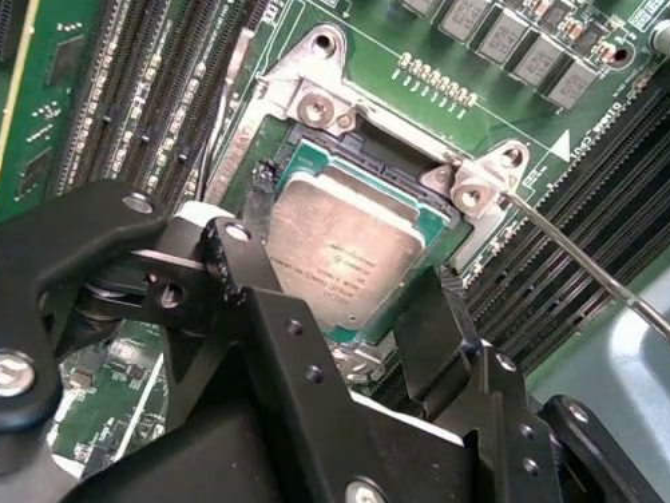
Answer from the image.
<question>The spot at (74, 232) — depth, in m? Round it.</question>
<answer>0.09 m or so.</answer>
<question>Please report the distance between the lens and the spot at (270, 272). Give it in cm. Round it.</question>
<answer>Looks like 10 cm.</answer>
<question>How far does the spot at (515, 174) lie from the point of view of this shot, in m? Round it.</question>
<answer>I'd estimate 0.14 m.</answer>
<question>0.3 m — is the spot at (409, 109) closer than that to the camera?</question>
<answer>Yes.</answer>
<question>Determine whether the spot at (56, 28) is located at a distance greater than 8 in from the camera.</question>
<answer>No.</answer>
